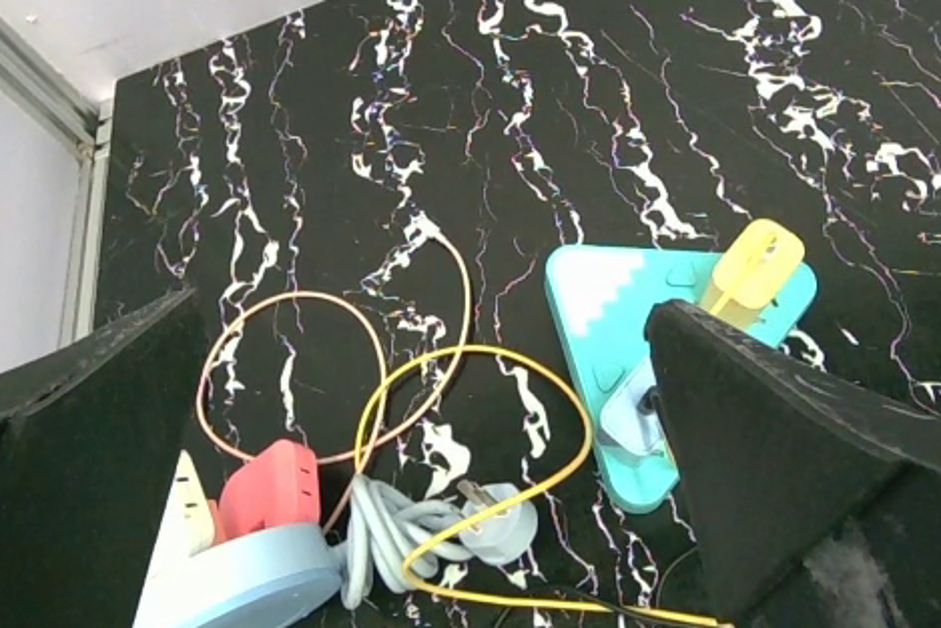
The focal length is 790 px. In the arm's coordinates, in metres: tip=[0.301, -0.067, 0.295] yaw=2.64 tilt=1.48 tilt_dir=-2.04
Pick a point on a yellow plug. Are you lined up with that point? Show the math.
Yellow plug: pixel (765, 255)
Where the gripper would land, going straight down: (608, 573)
Offset right in the picture ≈ 0.092 m
Offset up in the picture ≈ 0.114 m
Picture right, in the arm's axes = (cos(yaw), sin(yaw)) = (cos(2.64), sin(2.64)) = (-0.877, 0.481)
Picture up, in the arm's axes = (-sin(yaw), cos(yaw)) = (-0.481, -0.877)
Move = offset right × picture right + offset up × picture up = 0.092 × (-0.877, 0.481) + 0.114 × (-0.481, -0.877) = (-0.136, -0.056) m
New position = tip + move = (0.301, -0.067) + (-0.136, -0.056) = (0.165, -0.123) m
Distance to move = √((-0.136)² + (-0.056)²) = 0.147 m
Lined up (within 0.02 m)? 0.147 ≥ 0.02, so no
